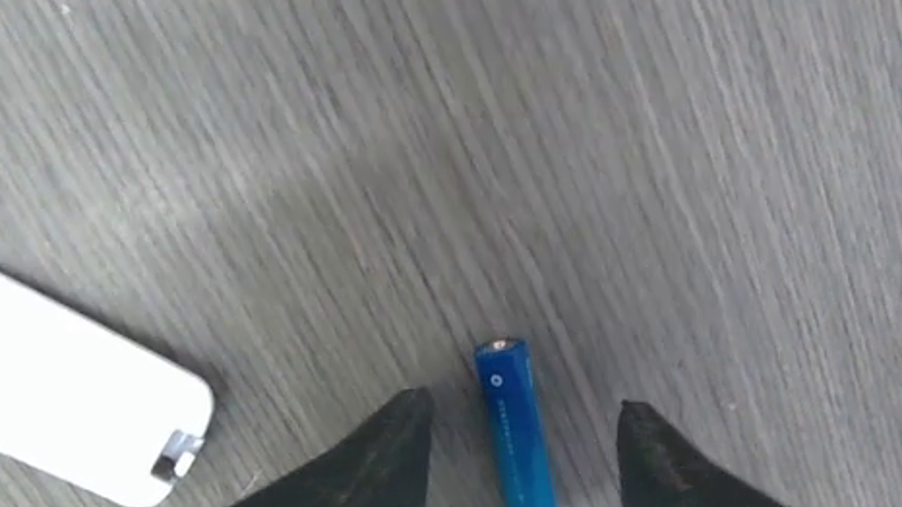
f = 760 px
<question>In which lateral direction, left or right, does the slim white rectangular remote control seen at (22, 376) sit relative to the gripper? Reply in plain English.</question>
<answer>Aligning the TCP with the slim white rectangular remote control seen at (22, 376) requires a shift to the left.</answer>
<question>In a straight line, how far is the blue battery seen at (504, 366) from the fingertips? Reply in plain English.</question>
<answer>Distance from the claw tips to the blue battery seen at (504, 366) is estimated at 10 millimeters.</answer>
